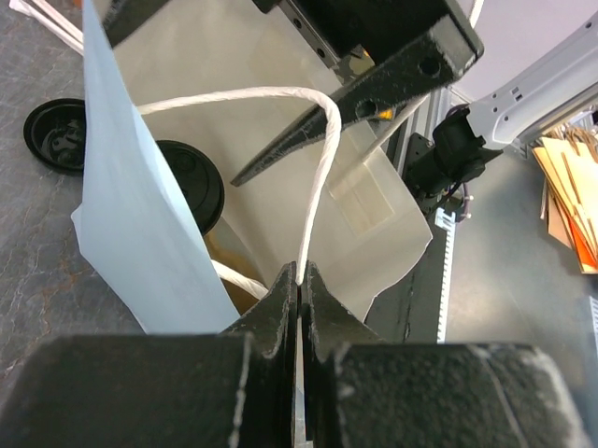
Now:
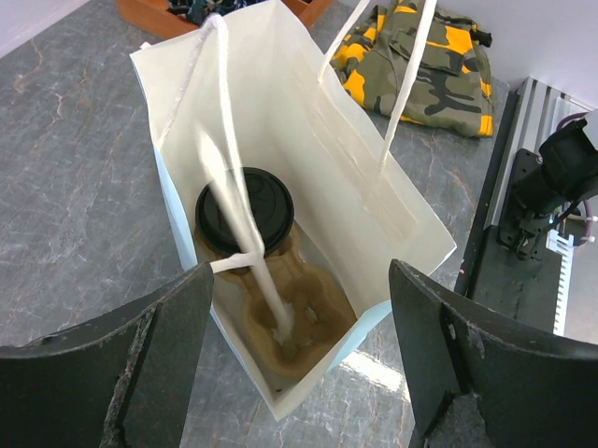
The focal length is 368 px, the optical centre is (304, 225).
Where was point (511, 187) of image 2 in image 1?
[407, 168]
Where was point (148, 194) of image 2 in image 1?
[13, 171]
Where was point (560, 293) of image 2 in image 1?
[445, 264]
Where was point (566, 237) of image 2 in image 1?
[450, 214]
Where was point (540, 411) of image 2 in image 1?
on the gripper
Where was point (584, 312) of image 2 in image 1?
[463, 279]
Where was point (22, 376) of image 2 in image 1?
on the gripper
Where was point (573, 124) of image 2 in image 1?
[459, 112]
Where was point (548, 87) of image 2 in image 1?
hidden
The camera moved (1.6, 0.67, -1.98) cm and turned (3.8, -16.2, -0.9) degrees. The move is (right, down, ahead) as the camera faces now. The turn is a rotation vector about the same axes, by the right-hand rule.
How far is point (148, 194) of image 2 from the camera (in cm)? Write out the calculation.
Same point in image 1: (13, 171)
Lens distortion: small
Corrected for the turn = (13, 171) rotated by (-3.8, 16.2, 0.9) degrees = (156, 199)
Disparity in x = 156 - 148 = 8 px, too small to triangulate
Depth by eye ≈ 46.0 cm
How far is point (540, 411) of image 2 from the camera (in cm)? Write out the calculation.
Same point in image 1: it moves with the camera, so can't triangulate
Depth by eye ≈ 5.7 cm
